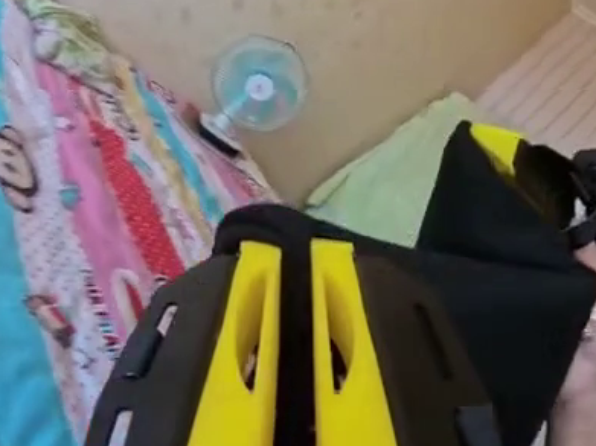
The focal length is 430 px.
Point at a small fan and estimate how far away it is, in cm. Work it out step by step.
Position in the image: (259, 86)
Opposite edges: (212, 85), (299, 108)
Size in the image = √((299 − 212)² + (108 − 85)²) = 90 px
Actual size ≈ 42.3 cm
Distance from the camera = focal length × actual size / size in the image = 430 × 42.3 / 90 = 202.1 cm
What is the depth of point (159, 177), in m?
1.18
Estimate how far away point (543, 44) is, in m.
3.22
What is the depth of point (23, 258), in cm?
56.2
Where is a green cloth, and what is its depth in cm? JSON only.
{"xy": [386, 192], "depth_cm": 293.9}
